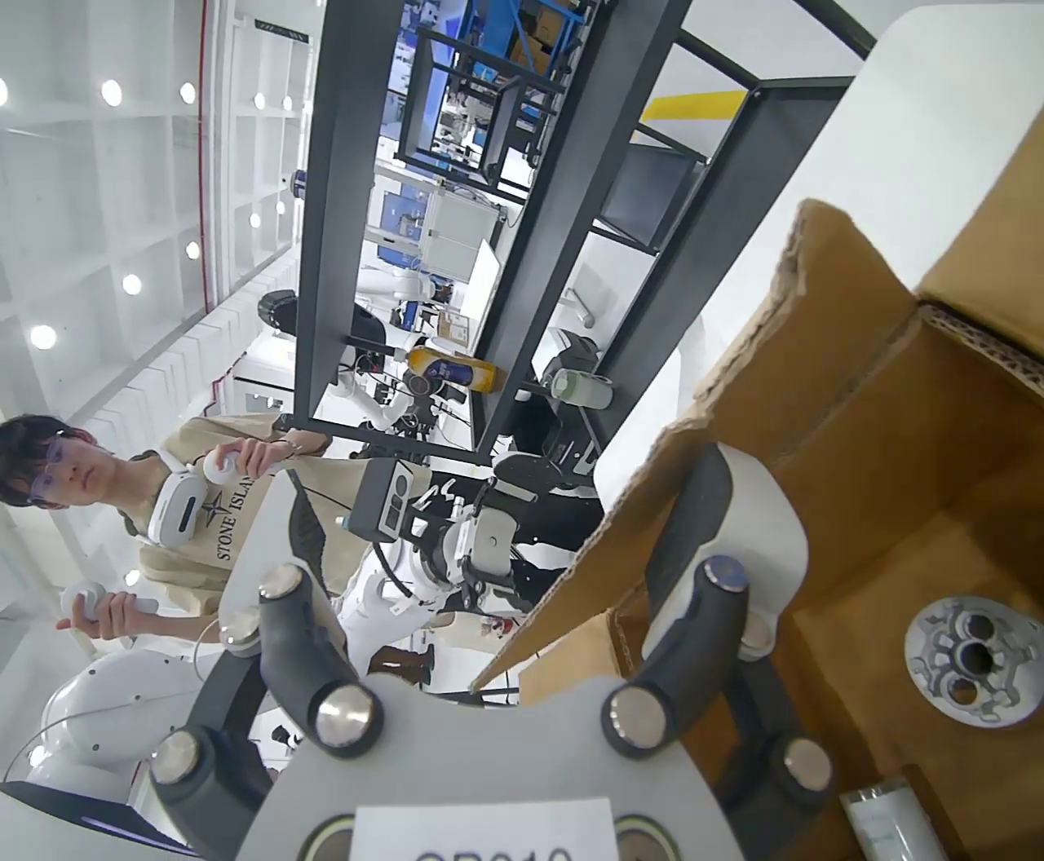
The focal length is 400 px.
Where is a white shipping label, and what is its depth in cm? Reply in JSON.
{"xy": [541, 829], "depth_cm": 4.9}
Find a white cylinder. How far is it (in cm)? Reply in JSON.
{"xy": [890, 820], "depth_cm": 18.1}
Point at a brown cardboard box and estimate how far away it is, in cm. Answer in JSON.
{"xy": [893, 411], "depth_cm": 15.0}
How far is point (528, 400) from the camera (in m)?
1.304
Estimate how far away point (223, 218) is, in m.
4.966
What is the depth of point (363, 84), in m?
0.498
